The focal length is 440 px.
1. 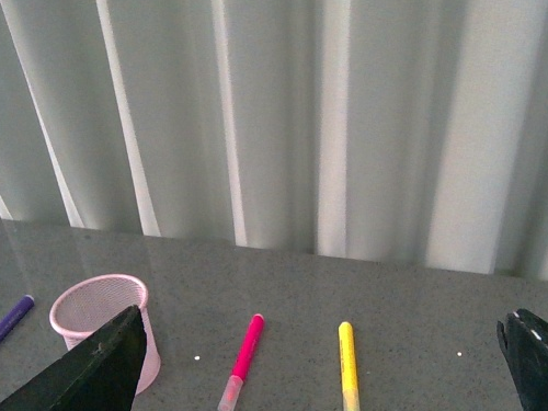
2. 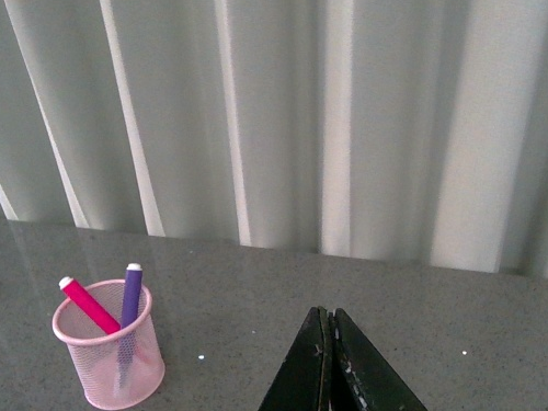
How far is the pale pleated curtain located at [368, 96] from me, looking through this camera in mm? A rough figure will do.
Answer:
approx. 527mm
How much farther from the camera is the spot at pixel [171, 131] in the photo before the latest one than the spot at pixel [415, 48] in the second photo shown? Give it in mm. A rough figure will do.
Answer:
144mm
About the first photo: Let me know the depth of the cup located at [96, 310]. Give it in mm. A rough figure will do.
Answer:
approx. 451mm
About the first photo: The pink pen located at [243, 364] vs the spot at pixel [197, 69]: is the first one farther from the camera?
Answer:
nope
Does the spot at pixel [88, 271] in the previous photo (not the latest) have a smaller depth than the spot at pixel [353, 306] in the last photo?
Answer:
nope
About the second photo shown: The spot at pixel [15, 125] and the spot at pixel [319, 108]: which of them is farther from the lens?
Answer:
the spot at pixel [15, 125]
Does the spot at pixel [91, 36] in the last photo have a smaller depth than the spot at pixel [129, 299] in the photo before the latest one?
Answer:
nope
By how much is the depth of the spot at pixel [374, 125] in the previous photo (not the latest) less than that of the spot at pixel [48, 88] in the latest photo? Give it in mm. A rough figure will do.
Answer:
87mm
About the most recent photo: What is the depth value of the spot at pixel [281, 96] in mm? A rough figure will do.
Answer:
approx. 587mm
